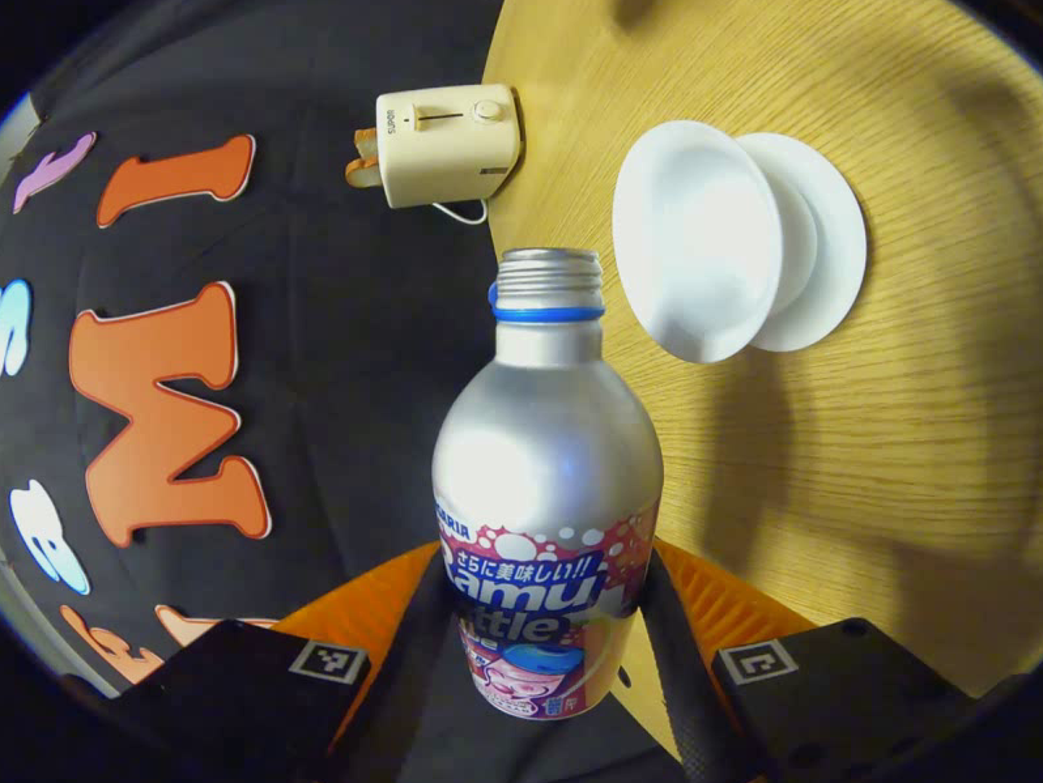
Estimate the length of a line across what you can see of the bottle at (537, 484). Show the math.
Real size ~ 5.6 cm
Opposite edges: (434, 484), (662, 484)
Size in pixels = 662 - 434 = 228 px
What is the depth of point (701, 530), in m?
0.227
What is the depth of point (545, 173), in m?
0.372
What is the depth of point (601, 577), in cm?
9.2
